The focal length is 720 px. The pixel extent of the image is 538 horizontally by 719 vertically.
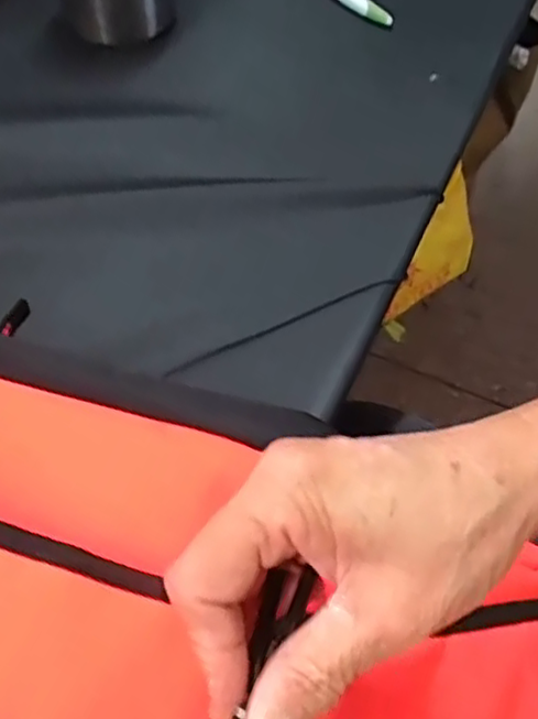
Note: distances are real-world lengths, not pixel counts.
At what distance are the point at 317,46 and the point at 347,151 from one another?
9.8 centimetres

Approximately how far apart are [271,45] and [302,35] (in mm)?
35

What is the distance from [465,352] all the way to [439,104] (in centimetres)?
83.6

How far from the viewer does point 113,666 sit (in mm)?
274

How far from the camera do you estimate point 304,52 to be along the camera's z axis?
639 mm

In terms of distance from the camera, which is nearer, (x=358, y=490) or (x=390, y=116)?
(x=358, y=490)

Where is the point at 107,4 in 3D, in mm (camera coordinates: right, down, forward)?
(-130, -284, 561)

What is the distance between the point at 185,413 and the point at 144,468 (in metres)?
0.038

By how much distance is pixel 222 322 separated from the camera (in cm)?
42.1

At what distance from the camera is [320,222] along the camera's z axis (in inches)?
18.74

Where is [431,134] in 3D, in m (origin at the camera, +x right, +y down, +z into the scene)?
(0.141, -0.194, 0.614)

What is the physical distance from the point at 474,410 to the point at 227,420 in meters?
1.055

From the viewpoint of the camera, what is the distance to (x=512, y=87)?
1065mm

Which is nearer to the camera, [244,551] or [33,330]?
[244,551]

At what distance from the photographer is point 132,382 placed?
1.180 feet

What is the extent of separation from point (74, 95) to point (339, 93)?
0.787 ft

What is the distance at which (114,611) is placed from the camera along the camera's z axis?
0.281 m

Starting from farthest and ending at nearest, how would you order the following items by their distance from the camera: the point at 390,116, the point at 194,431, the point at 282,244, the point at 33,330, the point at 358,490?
the point at 390,116, the point at 282,244, the point at 33,330, the point at 194,431, the point at 358,490

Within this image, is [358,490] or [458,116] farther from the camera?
[458,116]

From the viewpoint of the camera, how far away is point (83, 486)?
31.8cm

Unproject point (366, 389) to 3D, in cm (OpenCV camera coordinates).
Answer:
(17.4, 5.2, 128.9)

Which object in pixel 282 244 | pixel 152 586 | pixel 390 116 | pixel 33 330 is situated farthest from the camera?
pixel 390 116

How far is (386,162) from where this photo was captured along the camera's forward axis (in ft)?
2.164
